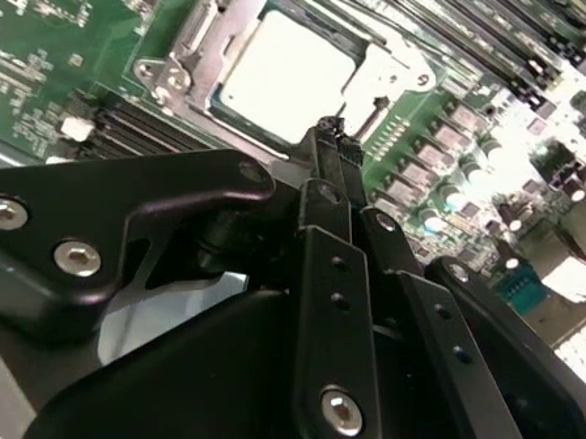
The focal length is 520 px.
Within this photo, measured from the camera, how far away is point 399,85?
199 mm

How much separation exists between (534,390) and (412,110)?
0.447ft

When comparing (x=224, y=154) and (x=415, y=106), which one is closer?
(x=224, y=154)

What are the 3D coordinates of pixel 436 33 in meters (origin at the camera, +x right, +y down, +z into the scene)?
(0.054, -0.070, 0.191)

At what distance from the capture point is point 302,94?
19.8 centimetres

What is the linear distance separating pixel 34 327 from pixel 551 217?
230 millimetres

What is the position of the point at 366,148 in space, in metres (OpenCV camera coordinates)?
(0.031, -0.031, 0.220)

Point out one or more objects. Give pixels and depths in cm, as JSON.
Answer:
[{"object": "cpu cover", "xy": [213, 34], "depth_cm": 18.6}]

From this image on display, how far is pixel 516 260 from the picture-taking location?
24.0 centimetres

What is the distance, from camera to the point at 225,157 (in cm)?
11.2

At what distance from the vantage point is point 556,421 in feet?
0.303

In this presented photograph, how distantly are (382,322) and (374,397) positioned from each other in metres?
0.033

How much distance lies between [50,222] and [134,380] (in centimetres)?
2.6

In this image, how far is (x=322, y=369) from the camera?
0.070 m

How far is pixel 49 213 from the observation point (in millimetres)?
75

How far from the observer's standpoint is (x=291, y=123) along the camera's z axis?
0.205 meters

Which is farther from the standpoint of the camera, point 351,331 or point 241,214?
point 241,214

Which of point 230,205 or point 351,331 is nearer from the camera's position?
point 351,331
